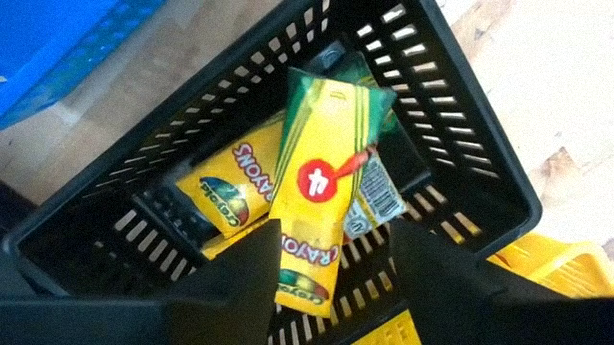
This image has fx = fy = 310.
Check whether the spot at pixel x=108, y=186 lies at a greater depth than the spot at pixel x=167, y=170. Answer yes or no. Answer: no
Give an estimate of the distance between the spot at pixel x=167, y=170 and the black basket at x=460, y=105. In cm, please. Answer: 12.8
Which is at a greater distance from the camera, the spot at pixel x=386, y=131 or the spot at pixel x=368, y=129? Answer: spot at pixel x=386, y=131
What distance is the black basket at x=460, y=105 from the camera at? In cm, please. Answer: 10.2
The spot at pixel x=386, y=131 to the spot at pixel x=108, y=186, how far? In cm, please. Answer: 11.7
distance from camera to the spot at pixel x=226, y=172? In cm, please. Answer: 12.9
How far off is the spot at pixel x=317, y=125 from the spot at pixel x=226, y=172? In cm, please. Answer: 4.9
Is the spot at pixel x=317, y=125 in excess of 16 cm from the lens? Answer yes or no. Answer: no
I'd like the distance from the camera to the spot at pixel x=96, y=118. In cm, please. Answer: 13.9
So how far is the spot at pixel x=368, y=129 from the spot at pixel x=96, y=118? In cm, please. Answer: 12.3
